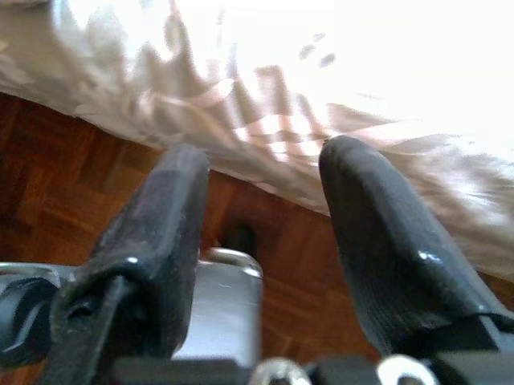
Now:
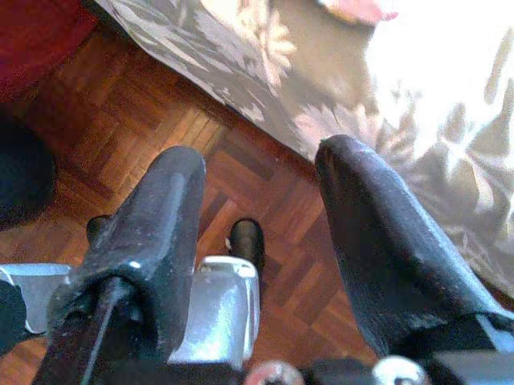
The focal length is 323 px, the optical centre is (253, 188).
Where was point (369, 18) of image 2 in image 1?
out of view
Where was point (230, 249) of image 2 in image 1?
hidden
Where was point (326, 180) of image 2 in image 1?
on the gripper
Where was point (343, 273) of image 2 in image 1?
on the gripper
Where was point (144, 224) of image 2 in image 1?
on the gripper
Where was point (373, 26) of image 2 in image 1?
out of view
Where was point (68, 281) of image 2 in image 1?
on the gripper
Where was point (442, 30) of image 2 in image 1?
out of view
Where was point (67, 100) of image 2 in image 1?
out of view
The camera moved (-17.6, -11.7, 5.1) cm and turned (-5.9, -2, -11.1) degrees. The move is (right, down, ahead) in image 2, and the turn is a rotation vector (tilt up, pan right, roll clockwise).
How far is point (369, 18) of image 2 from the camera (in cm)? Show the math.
In image 1: out of view, so can't triangulate
Estimated depth ≈ 21.6 cm
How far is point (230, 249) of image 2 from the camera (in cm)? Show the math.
In image 1: hidden, so can't triangulate
Estimated depth ≈ 66.2 cm
